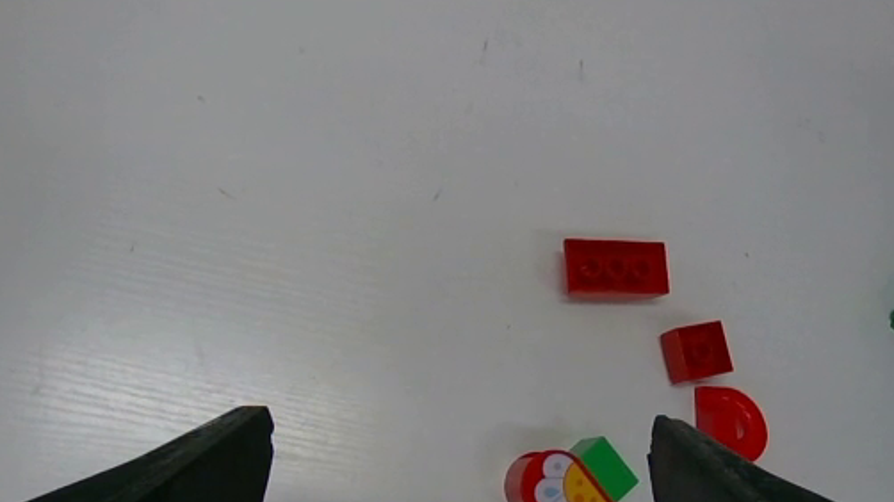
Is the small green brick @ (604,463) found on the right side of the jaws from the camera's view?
yes

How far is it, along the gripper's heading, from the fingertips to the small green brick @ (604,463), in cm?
Around 10.8 cm forward.

